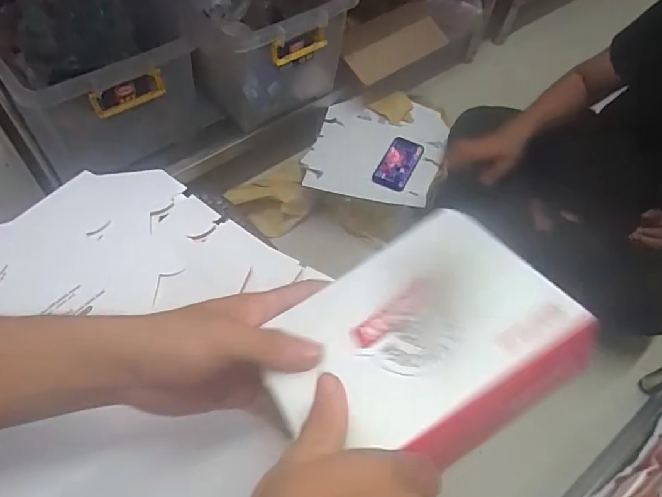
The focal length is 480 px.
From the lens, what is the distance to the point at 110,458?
1.377ft

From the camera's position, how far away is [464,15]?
4.803 feet

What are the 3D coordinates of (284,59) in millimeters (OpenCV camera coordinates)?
(-99, -401, 1001)

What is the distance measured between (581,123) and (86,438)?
3.627 feet

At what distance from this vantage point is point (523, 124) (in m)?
1.09

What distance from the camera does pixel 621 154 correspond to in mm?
1052

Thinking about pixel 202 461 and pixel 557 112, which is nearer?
pixel 202 461

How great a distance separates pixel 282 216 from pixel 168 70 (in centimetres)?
41.5

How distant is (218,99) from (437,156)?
553 millimetres

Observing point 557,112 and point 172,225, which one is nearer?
point 172,225

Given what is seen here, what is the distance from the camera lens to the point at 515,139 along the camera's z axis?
110.0 centimetres

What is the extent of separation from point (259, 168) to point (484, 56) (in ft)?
2.89

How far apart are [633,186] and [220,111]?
37.63 inches

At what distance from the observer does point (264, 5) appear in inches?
44.29

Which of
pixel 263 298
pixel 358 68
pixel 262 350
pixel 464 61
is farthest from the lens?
pixel 464 61

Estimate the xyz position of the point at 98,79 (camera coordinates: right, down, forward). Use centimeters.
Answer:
(-40.5, -29.4, 81.7)

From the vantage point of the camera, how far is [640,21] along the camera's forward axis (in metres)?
0.97

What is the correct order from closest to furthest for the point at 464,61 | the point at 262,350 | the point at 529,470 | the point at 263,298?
the point at 262,350 < the point at 263,298 < the point at 529,470 < the point at 464,61

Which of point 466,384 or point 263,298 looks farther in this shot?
point 263,298

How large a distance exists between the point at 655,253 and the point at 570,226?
19.5cm

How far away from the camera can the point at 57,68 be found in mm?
951

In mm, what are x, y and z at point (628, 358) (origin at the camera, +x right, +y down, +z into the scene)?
(679, 248, 1123)

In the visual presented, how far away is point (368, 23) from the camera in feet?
4.26
